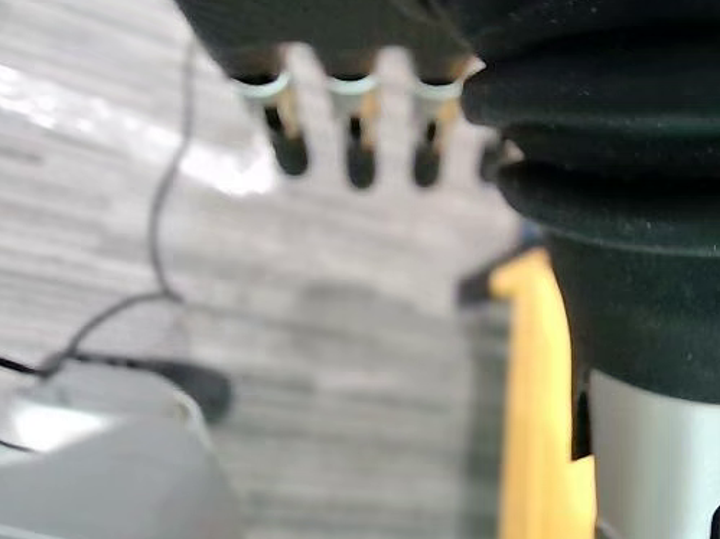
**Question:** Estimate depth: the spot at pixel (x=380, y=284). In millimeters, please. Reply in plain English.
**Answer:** Measured from the camera, the spot at pixel (x=380, y=284) is 601 mm away.

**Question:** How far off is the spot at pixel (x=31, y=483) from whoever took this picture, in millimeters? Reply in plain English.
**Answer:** Measured from the camera, the spot at pixel (x=31, y=483) is 112 mm away.

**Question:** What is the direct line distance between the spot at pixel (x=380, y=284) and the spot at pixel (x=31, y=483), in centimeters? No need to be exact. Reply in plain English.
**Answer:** The spot at pixel (x=31, y=483) lies at a distance from the spot at pixel (x=380, y=284) of about 50 cm.

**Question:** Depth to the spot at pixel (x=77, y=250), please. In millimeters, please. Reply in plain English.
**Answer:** The spot at pixel (x=77, y=250) has a depth from the camera of 492 mm.

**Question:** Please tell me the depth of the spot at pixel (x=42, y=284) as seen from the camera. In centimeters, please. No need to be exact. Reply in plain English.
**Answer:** The range from the camera to the spot at pixel (x=42, y=284) is 47 cm.

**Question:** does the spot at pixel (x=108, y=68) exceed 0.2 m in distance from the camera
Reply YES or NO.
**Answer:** YES

